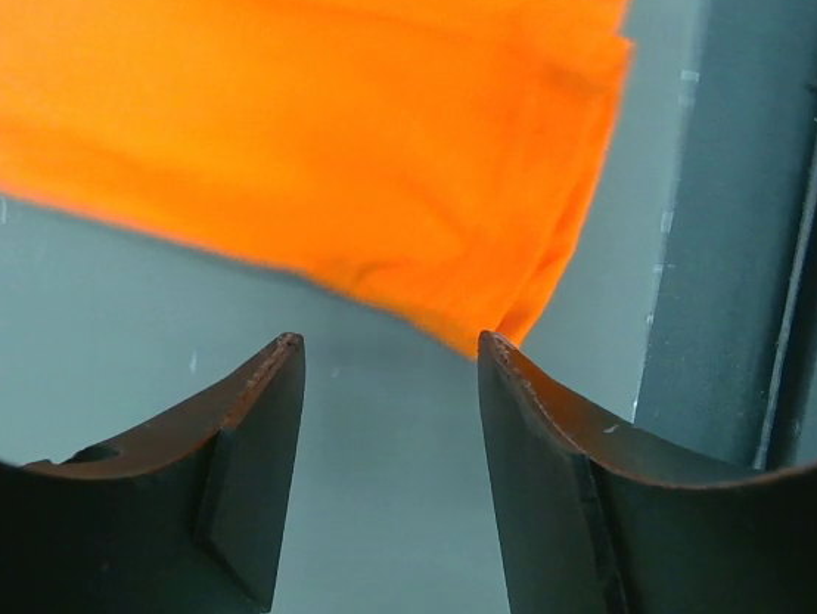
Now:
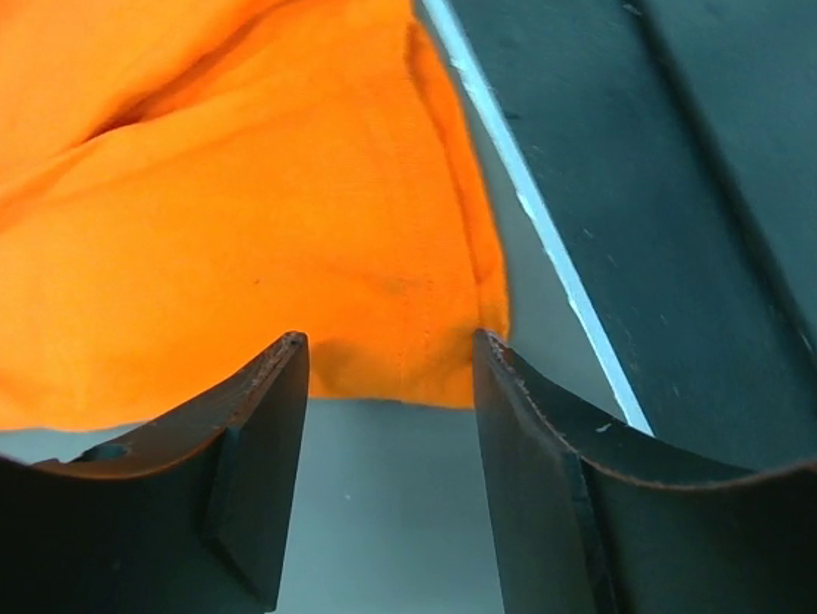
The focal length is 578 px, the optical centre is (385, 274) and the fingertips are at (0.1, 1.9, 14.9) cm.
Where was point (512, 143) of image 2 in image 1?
[675, 168]
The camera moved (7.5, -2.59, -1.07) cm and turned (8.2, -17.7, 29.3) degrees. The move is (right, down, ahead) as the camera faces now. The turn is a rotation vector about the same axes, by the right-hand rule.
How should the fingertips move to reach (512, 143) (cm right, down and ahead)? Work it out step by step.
Same point in image 1: (675, 168)
Lens distortion: small
With the camera's turn undone = (675, 168) rotated by (-8.2, 17.7, -29.3) degrees = (829, 36)
Parallax in x = 829 - 512 = 317 px
Pixels from centre = 829 - 385 = 444 px
Depth = (focal length * move right - pixels from centre * move ahead) / parallax = (578 * 7.5 - 444 * (-1.07)) / 317 = (4335 - (-475.08)) / 317 = 4810.08 / 317 = 15.2 cm
Right of the camera = (x - centre x) * depth / focal length = (512 - 385) * 15.2 / 578 = 3.3 cm
Down from the camera = (y - centre y) * depth / focal length = (143 - 274) * 15.2 / 578 = -3.4 cm
Offset = (right, down, depth) - fingertips = (3.3, -3.4, 15.2) - (0.1, 1.9, 14.9) = (3.2, -5.3, 0.3) cm
Would the fingertips close on that exact spot? no
